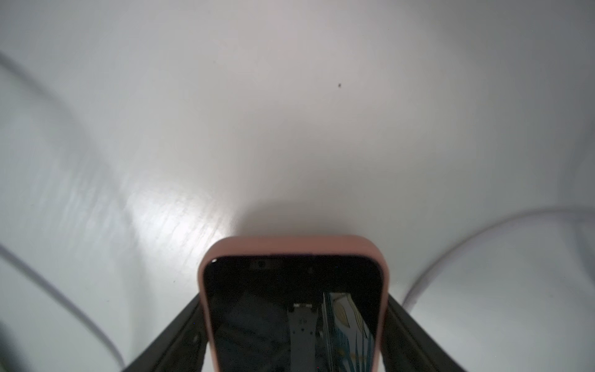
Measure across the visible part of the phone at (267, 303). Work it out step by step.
Physical size ≈ 7.3 cm
Edges: (201, 303), (386, 303)
Apparent size = 386 - 201 = 185 px
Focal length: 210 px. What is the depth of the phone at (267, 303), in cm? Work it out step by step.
Distance from the camera = focal length × physical size / apparent size = 210 × 7.3 / 185 = 8.3 cm
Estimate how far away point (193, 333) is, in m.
0.078
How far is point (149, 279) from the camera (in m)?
0.106
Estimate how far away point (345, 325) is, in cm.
8.5
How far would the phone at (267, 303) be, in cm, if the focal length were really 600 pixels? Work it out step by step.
Distance from the camera = focal length × physical size / apparent size = 600 × 7.3 / 185 = 23.7 cm
